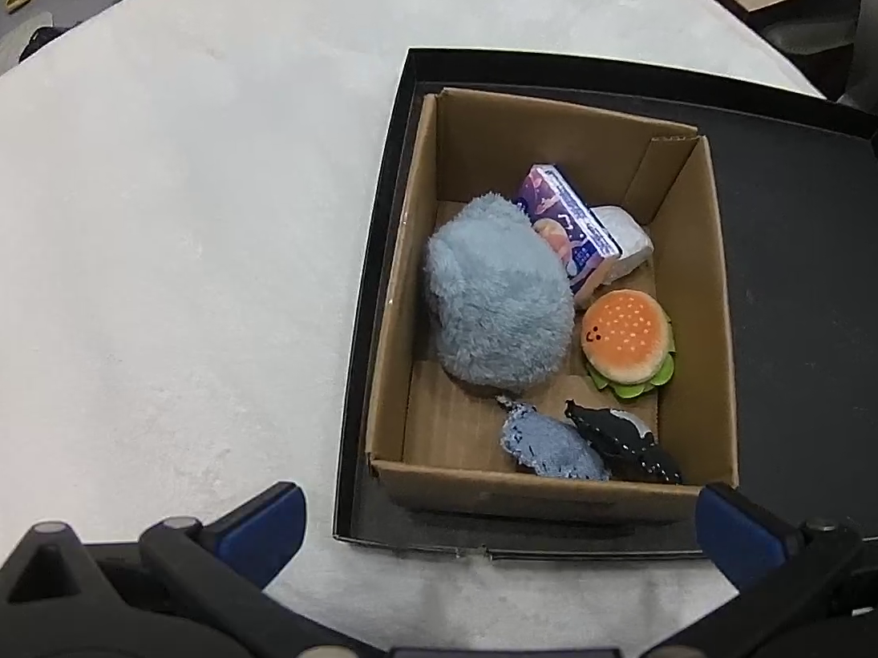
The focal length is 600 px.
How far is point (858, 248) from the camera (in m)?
0.395
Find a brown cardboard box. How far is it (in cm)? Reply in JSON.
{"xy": [718, 323], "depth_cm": 26.5}
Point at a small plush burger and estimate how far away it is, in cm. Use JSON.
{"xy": [625, 336], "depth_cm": 31.1}
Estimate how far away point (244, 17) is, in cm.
47.1
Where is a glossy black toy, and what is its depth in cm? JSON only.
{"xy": [622, 443], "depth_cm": 26.9}
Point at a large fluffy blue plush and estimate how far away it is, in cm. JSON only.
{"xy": [496, 294], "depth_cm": 26.9}
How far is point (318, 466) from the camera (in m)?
0.316
